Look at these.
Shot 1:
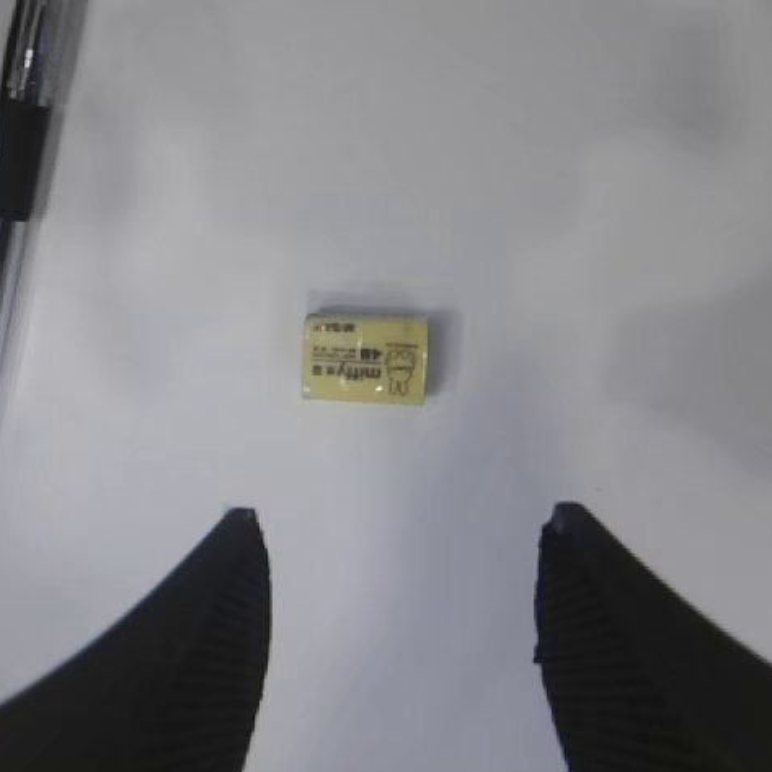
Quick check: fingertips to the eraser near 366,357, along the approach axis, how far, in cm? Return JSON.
{"estimate_cm": 8.7}
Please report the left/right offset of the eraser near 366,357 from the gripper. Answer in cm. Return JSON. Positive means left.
{"left_cm": 0.6}
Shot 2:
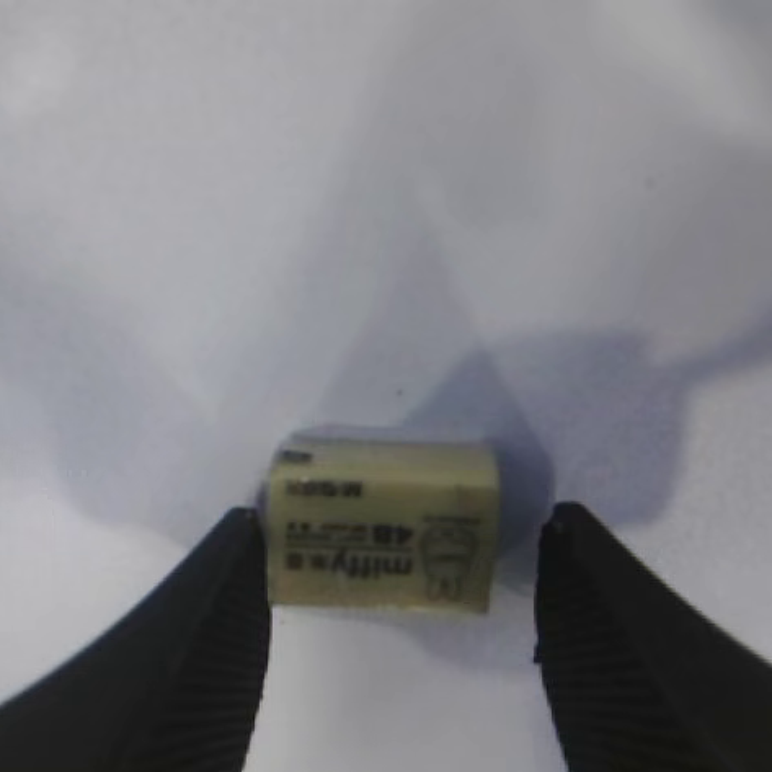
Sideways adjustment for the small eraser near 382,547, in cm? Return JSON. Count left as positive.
{"left_cm": 0.2}
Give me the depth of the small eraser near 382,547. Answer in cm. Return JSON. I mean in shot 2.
{"estimate_cm": 11.2}
